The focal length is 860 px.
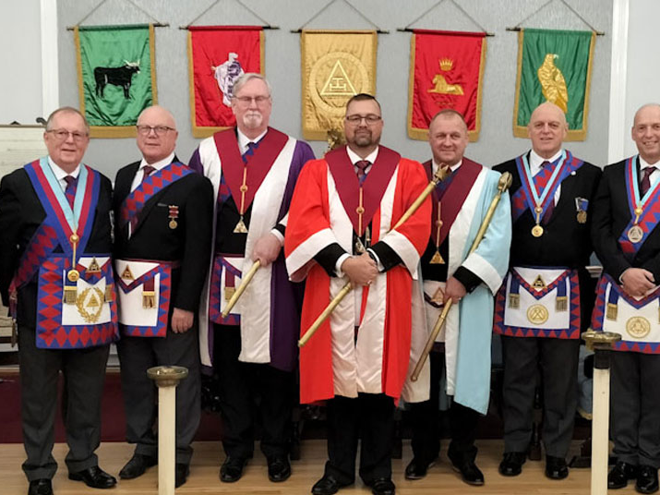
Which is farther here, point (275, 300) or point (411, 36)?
point (411, 36)

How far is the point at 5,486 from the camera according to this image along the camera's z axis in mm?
3595

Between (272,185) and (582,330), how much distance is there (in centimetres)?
147

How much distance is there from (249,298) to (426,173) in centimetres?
90

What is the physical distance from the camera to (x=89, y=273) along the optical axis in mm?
3303

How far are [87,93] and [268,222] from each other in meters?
2.49

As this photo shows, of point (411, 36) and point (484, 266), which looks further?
point (411, 36)

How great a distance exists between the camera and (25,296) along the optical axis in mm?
3327

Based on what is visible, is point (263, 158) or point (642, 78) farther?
point (642, 78)

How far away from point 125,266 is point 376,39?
2675 millimetres

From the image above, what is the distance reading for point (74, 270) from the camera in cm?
327

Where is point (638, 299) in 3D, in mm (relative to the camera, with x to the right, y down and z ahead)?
(1210, 205, 3363)

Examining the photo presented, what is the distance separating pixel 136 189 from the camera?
137 inches

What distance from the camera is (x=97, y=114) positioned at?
549 cm

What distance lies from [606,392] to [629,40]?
13.0ft

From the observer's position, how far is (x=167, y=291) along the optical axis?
347 centimetres

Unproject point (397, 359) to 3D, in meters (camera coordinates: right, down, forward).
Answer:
(0.26, 0.42, 3.26)

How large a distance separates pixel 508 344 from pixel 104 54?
324cm

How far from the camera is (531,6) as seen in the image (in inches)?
217

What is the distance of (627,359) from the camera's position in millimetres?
3465

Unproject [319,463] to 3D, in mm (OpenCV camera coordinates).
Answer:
(-46, 983, 3933)
